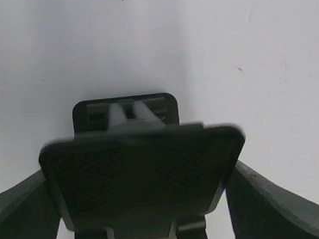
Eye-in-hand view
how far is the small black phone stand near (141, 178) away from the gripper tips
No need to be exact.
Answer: 3 centimeters, roughly.
